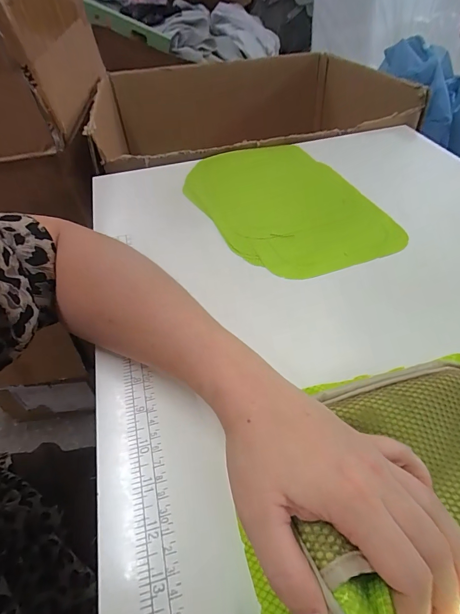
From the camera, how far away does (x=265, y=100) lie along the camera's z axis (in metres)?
1.090

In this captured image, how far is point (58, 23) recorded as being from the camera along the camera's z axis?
0.599 meters

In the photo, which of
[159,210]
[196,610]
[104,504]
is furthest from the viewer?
[159,210]

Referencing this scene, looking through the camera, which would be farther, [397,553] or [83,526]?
[83,526]

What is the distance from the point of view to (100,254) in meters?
0.276

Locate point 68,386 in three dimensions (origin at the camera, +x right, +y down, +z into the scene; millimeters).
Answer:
(-448, 219, 936)

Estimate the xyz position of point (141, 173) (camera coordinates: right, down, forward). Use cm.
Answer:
(-13.9, -20.9, 53.0)

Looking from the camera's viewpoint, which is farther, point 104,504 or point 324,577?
point 104,504

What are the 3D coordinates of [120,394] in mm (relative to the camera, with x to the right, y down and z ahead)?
(-88, 70, 270)

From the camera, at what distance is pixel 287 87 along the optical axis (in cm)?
104.7

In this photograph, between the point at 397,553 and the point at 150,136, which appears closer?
the point at 397,553

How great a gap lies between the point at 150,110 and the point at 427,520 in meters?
1.169

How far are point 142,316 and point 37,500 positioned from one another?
25.7 centimetres

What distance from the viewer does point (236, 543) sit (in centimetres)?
20.2

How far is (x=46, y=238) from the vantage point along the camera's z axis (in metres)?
0.261

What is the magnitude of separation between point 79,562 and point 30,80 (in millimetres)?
598

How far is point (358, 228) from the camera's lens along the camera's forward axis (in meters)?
0.407

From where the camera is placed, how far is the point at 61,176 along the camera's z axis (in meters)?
0.567

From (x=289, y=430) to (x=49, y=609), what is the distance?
328 mm

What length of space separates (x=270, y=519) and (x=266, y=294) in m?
0.245

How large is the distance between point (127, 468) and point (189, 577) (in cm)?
7.5

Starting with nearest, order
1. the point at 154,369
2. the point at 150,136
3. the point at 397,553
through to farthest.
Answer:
the point at 397,553
the point at 154,369
the point at 150,136

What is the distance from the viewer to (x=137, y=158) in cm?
54.2
